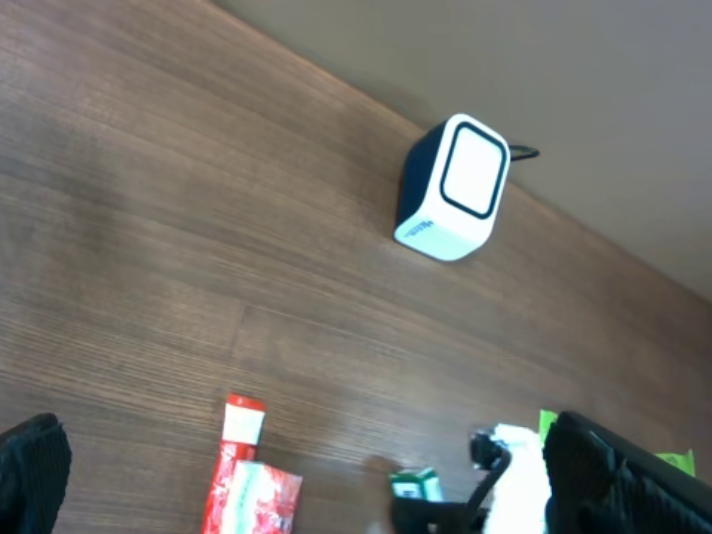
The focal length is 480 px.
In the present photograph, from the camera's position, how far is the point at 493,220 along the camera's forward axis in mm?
495

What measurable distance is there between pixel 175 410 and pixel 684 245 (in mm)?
744

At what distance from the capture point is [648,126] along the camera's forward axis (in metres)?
0.553

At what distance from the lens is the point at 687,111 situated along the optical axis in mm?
530

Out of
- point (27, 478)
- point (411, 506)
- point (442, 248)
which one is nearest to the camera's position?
point (27, 478)

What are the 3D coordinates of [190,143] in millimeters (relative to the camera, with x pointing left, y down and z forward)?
(141, -106, 399)

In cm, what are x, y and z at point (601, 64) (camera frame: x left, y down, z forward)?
(-23.7, -19.7, 48.9)

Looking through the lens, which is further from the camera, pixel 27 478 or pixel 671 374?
pixel 671 374

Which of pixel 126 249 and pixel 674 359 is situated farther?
pixel 674 359

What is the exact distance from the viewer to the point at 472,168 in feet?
1.586

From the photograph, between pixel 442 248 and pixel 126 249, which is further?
pixel 442 248

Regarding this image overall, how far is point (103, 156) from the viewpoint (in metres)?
0.352

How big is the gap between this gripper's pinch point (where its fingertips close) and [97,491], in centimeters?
27.2

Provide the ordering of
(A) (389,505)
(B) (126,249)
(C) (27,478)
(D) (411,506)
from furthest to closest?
(A) (389,505), (D) (411,506), (B) (126,249), (C) (27,478)

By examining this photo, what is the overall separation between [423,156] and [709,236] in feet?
1.589

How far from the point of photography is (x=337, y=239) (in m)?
0.460

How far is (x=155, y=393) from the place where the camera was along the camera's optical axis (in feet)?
1.070

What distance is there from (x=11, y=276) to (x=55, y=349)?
0.184 feet

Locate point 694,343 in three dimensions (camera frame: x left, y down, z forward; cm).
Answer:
(-53.2, 12.0, 80.7)

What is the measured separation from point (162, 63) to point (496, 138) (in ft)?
1.069

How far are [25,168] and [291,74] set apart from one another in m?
0.269

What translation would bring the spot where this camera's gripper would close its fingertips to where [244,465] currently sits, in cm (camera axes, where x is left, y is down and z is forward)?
(6.5, 9.8, 22.0)

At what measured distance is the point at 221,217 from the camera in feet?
1.298

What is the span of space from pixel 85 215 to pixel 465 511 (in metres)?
0.332

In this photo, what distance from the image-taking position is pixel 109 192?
347mm

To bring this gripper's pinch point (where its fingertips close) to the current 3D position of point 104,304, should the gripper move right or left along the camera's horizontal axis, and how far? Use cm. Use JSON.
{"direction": "left", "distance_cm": 16.7}

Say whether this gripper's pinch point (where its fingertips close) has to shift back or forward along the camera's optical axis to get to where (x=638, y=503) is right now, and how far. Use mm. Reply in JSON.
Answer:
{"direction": "back", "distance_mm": 21}
